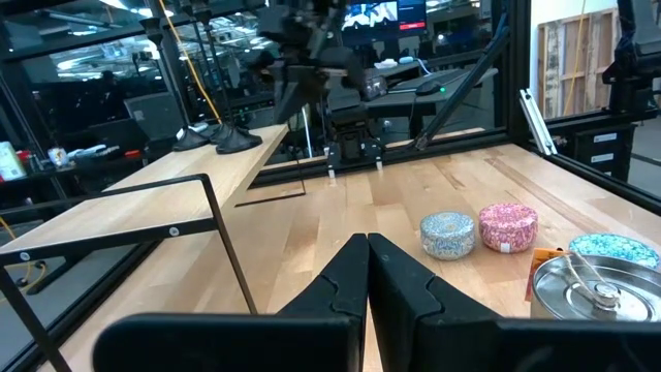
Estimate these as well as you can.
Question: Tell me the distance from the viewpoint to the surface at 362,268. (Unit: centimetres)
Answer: 7.8 centimetres.

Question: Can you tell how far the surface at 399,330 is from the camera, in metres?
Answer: 0.069 metres.

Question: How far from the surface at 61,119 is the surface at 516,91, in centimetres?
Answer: 329.0 centimetres.

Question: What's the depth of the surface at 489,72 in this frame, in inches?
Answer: 29.0 inches.

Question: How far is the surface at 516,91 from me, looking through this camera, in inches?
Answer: 27.3 inches.

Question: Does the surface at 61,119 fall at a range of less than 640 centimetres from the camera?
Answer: Yes.

